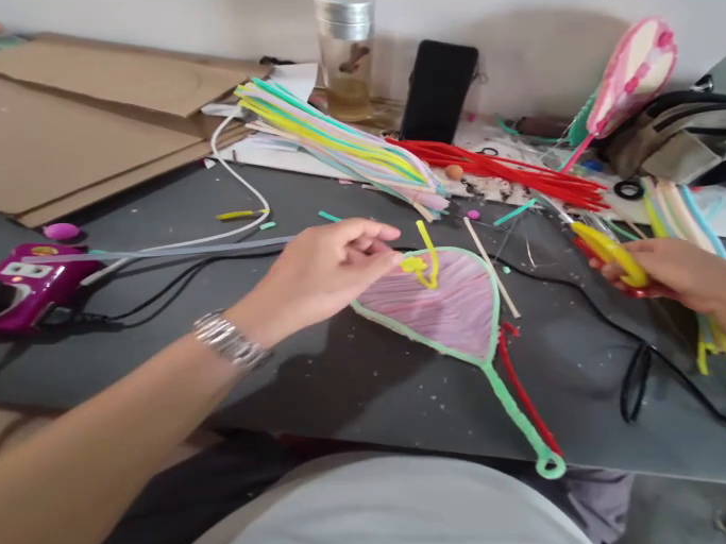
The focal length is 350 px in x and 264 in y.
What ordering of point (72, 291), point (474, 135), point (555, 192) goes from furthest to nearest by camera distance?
point (474, 135)
point (555, 192)
point (72, 291)

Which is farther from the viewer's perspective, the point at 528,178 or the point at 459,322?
the point at 528,178

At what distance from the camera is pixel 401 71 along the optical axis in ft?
1.57

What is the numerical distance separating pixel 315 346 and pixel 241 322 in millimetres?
120

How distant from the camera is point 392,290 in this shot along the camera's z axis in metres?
0.35

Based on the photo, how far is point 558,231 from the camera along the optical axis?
0.41 metres

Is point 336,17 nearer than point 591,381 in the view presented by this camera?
No

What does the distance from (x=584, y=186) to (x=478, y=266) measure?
9.12 inches

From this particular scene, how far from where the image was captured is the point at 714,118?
0.34m

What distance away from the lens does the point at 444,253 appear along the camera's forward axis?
0.38 metres

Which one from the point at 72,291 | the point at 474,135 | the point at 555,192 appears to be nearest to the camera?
the point at 72,291

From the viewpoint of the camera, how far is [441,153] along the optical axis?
1.446 feet

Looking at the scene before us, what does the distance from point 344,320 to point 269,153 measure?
0.31 metres

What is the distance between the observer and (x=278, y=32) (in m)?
0.49

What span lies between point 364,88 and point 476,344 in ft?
1.61

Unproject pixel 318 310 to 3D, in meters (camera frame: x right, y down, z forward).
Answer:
(-0.026, 0.031, 0.230)

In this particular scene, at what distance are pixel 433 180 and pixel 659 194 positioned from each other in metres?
0.31

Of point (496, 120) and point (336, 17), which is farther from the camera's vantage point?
point (496, 120)

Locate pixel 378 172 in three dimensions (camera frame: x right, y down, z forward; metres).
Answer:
(0.021, -0.157, 0.400)

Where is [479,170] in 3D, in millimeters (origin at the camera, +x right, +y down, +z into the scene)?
(160, -183, 439)

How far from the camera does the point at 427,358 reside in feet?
1.08

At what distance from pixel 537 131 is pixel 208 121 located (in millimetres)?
471

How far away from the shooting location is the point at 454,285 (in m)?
0.36
